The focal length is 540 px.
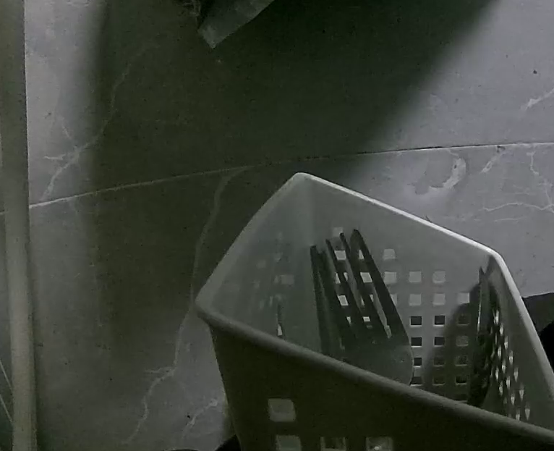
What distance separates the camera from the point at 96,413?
0.47 m

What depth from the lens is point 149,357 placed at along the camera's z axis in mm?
452

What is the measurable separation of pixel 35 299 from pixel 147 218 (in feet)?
0.41

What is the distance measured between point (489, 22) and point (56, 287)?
0.41 metres

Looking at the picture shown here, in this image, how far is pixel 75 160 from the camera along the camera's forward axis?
0.40 meters

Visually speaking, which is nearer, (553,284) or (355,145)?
(355,145)

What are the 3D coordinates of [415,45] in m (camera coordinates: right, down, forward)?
(0.099, -0.139, 0.387)

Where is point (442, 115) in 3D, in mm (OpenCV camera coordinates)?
(125, -88, 404)

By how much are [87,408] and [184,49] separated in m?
0.32

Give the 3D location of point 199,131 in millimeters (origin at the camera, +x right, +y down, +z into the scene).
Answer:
(-59, -70, 400)

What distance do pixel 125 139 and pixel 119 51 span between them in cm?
6.6

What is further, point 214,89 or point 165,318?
point 165,318

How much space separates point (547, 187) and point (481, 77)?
11.7cm

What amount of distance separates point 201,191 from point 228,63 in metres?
0.10

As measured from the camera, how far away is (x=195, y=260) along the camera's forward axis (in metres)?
0.43

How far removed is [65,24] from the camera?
367 mm

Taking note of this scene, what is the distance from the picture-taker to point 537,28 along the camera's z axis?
15.11 inches

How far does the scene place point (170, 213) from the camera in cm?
41.6

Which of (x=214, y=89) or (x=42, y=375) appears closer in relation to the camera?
(x=214, y=89)

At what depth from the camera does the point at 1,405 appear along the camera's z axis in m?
0.45

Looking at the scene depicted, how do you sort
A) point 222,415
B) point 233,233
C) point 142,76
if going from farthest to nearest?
point 222,415
point 233,233
point 142,76

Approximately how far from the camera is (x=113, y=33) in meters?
0.37

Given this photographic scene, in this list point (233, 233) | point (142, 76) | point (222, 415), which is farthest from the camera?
point (222, 415)
